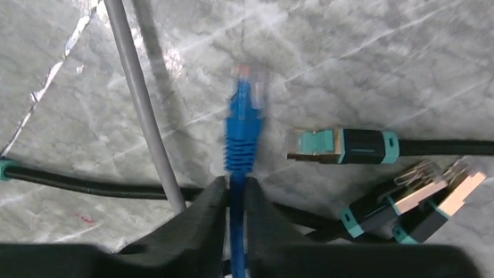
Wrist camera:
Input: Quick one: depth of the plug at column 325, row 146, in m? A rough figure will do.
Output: 0.14 m
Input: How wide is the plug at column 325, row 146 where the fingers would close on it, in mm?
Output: 13 mm
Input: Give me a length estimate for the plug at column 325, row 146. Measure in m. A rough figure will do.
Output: 0.04 m
